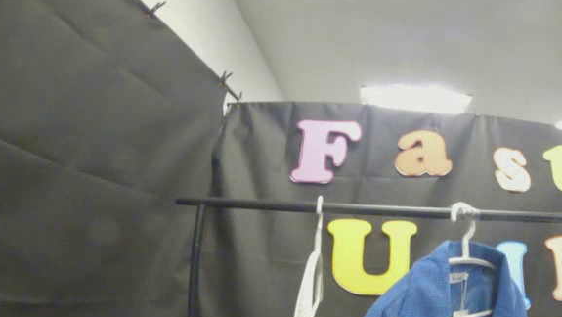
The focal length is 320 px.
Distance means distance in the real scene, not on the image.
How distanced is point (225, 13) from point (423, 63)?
1711 millimetres

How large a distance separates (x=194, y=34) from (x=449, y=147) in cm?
151.9

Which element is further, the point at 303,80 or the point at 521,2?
the point at 303,80

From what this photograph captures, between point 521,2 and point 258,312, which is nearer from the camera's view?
point 258,312

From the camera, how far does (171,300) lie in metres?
0.959

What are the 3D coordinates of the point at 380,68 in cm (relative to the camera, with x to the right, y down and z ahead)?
(86.9, -97.9, 272.3)

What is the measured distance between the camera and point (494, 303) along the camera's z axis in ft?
1.151

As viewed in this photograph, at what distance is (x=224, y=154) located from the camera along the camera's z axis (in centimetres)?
135.8

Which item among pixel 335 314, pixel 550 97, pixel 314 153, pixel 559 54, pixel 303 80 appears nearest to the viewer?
pixel 335 314

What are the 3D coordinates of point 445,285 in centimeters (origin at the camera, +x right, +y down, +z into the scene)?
(18.6, 16.5, 29.6)

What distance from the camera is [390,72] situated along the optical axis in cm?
272.7

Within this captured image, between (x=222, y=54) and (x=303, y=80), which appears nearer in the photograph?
(x=222, y=54)

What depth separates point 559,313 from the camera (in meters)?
0.623

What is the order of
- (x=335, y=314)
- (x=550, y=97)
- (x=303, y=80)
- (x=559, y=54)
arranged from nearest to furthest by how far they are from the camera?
(x=335, y=314) < (x=559, y=54) < (x=550, y=97) < (x=303, y=80)

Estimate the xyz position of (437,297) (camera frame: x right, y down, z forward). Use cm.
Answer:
(17.2, 17.8, 28.6)

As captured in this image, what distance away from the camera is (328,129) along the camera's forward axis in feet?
4.477

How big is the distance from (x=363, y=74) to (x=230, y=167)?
6.807ft

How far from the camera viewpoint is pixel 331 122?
1.382 meters

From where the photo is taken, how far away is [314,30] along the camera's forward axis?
8.080 feet

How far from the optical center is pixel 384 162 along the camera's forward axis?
1237 mm

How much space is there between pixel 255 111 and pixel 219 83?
25.7 centimetres

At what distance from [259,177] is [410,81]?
2.145 meters

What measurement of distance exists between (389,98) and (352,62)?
0.580m
